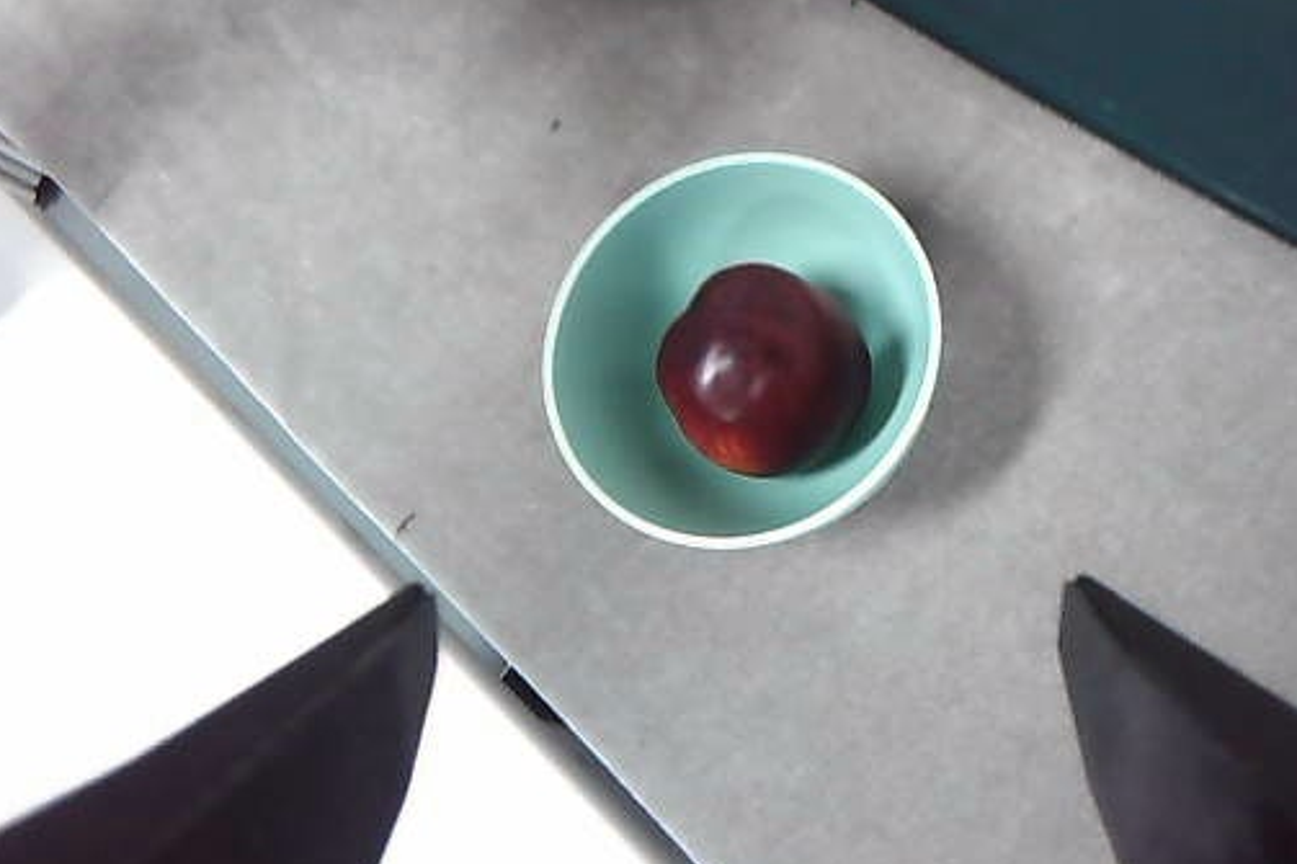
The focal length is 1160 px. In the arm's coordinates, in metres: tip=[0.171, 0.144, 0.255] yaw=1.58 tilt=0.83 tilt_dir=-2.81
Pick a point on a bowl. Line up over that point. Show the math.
Bowl: at (596, 424)
Spot straight below the gripper: (1016, 758)
Gap right in the picture ≈ -0.110 m
Gap up in the picture ≈ 0.093 m
Picture right, in the arm's axes = (cos(yaw), sin(yaw)) = (cos(1.58), sin(1.58)) = (-0.009, 1.000)
Picture up, in the arm's axes = (-sin(yaw), cos(yaw)) = (-1.000, -0.009)
Move = gap right * picture right + gap up * picture up = -0.110 * (-0.009, 1.000) + 0.093 * (-1.000, -0.009) = (-0.092, -0.111) m
Target = tip + move = (0.171, 0.144) + (-0.092, -0.111) = (0.079, 0.033) m
Distance to move = sqrt((-0.092)^2 + (-0.111)^2) = 0.144 m
Lined up to begin with (within 0.02 m)? 0.144 >= 0.02, so no
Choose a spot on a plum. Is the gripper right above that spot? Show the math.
Plum: at (759, 364)
Spot straight below the gripper: (1016, 758)
Gap right in the picture ≈ -0.054 m
Gap up in the picture ≈ 0.101 m
Picture right, in the arm's axes = (cos(yaw), sin(yaw)) = (cos(1.58), sin(1.58)) = (-0.009, 1.000)
Picture up, in the arm's axes = (-sin(yaw), cos(yaw)) = (-1.000, -0.009)
Move = gap right * picture right + gap up * picture up = -0.054 * (-0.009, 1.000) + 0.101 * (-1.000, -0.009) = (-0.101, -0.055) m
Target = tip + move = (0.171, 0.144) + (-0.101, -0.055) = (0.070, 0.089) m
Distance to move = sqrt((-0.101)^2 + (-0.055)^2) = 0.115 m
Lined up (within 0.02 m)? 0.115 >= 0.02, so no
